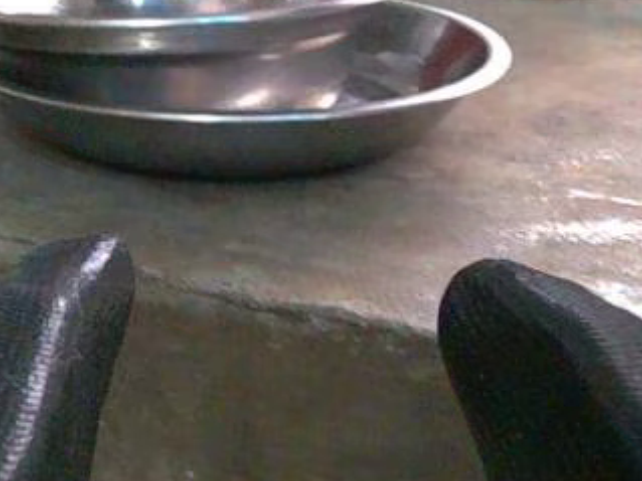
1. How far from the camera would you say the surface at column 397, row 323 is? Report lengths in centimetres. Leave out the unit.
18.9
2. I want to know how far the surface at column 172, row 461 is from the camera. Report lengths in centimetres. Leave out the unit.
23.6
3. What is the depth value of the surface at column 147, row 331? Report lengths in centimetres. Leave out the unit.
21.0
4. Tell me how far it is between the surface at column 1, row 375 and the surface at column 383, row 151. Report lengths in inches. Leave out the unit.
8.0
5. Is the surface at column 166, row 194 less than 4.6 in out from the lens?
no
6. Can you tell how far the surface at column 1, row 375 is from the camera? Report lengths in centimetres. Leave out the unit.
6.4
